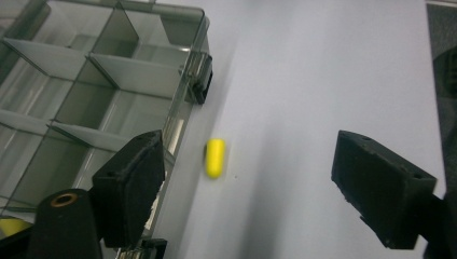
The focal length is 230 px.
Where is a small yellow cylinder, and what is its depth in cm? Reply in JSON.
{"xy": [216, 142], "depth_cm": 15.3}
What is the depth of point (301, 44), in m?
0.194
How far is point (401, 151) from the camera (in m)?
0.159
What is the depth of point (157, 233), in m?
0.146
